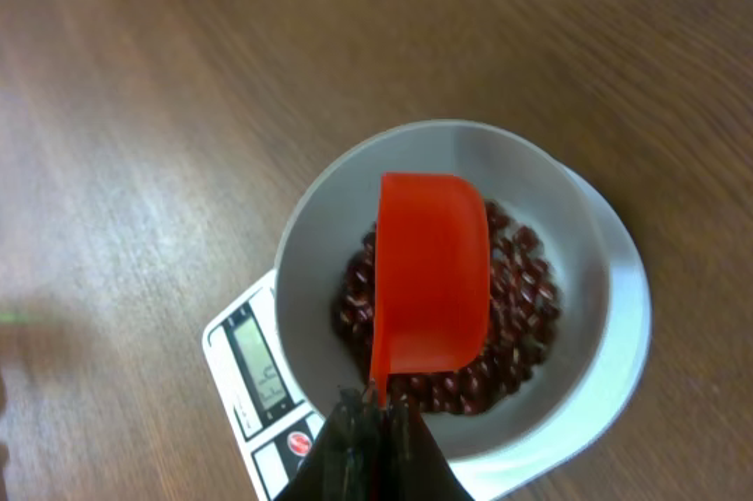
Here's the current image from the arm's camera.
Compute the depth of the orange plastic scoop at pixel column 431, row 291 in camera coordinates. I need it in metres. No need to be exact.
0.11 m

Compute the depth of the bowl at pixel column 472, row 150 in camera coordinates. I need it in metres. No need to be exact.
0.18 m

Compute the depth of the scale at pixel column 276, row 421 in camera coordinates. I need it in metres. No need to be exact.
0.24 m

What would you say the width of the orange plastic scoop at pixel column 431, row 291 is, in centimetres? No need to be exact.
3 cm

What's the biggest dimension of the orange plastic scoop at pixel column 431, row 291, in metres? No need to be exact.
0.05 m

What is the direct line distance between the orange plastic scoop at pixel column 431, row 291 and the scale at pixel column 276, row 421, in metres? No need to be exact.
0.16 m

